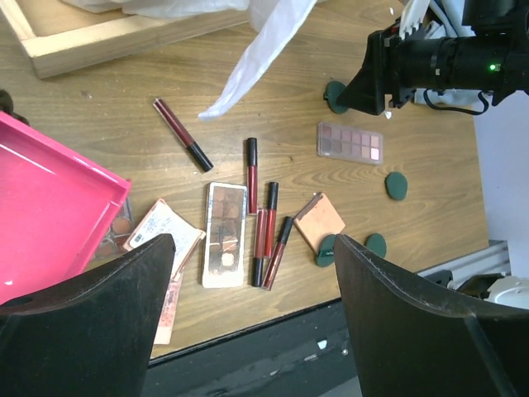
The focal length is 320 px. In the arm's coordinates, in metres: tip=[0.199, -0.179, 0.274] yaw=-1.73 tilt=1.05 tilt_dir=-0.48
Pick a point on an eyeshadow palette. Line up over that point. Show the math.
Eyeshadow palette: pixel (340, 142)
Spot straight below the gripper: (153, 236)
Gap right in the image ≈ 0.276 m
Gap up in the image ≈ 0.145 m
Image right, in the arm's axes = (cos(yaw), sin(yaw)) = (cos(-1.73), sin(-1.73)) = (-0.159, -0.987)
Image up, in the arm's axes = (-sin(yaw), cos(yaw)) = (0.987, -0.159)
Move = gap right × image right + gap up × image up = 0.276 × (-0.159, -0.987) + 0.145 × (0.987, -0.159) = (0.099, -0.295) m
Target = tip + move = (0.199, -0.179) + (0.099, -0.295) = (0.298, -0.474) m
Length of the move = √(0.099² + (-0.295)²) = 0.311 m
Lined up before moving (within 0.02 m)? 0.311 ≥ 0.02, so no
